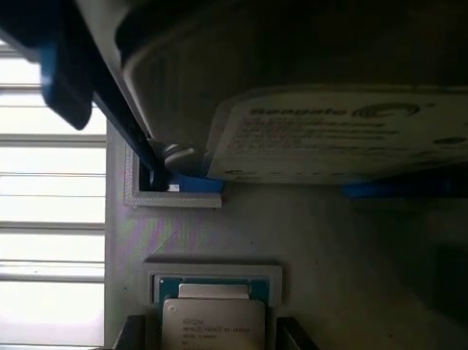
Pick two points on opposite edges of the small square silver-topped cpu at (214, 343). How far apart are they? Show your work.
Real span ~ 4.2 cm
Opposite edges: (161, 342), (264, 345)
Apparent span = sqrt((264 - 161)**2 + (345 - 342)**2) = 103 px
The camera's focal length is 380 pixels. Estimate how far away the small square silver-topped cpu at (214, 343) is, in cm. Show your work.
Distance from the camera = focal length * real span / apparent span = 380 * 4.2 / 103 = 15.5 cm
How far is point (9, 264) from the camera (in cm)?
17.7
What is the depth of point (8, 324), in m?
0.18
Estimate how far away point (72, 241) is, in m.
0.17
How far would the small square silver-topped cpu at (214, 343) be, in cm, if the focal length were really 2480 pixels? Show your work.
Distance from the camera = focal length * real span / apparent span = 2480 * 4.2 / 103 = 101.1 cm
